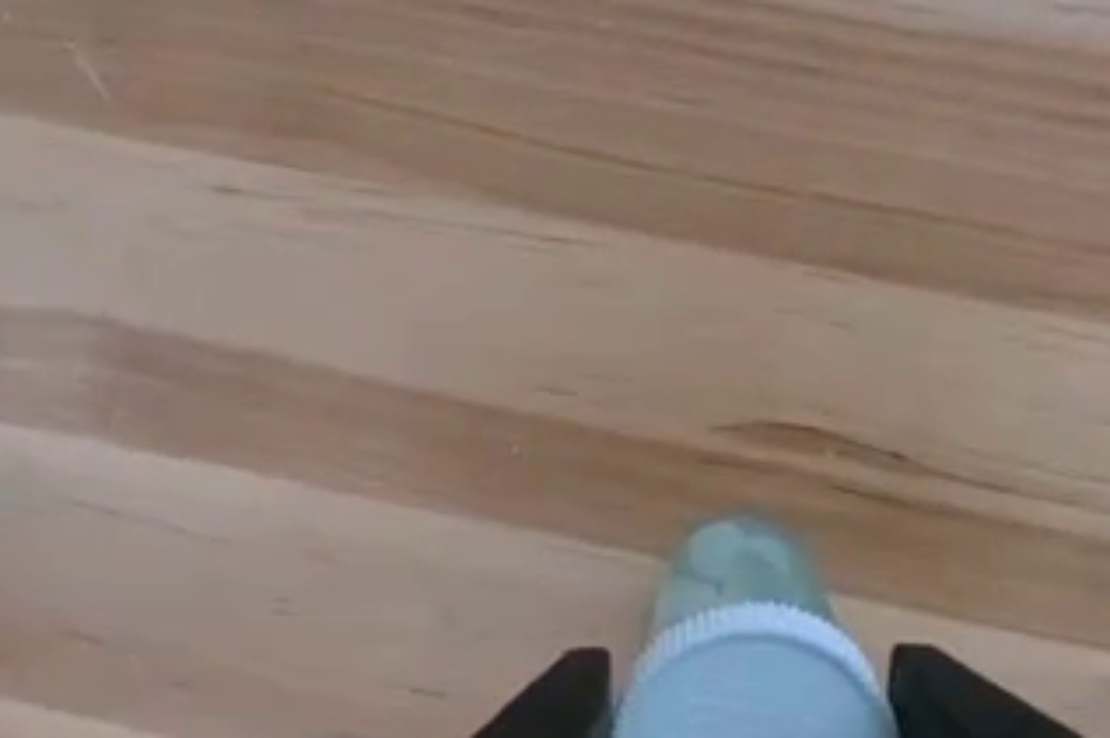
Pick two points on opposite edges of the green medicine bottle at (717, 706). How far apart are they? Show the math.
Real span ~ 2.2 cm
Opposite edges: (618, 706), (887, 706)
Span in pixels = 887 - 618 = 269 px
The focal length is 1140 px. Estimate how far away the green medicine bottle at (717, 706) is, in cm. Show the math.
Depth = focal length * real span / span in pixels = 1140 * 2.2 / 269 = 9.3 cm
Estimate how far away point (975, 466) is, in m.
0.16
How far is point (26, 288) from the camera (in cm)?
16.5
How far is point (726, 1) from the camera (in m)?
0.15
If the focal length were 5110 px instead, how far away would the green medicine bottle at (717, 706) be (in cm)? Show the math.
Depth = focal length * real span / span in pixels = 5110 * 2.2 / 269 = 41.8 cm
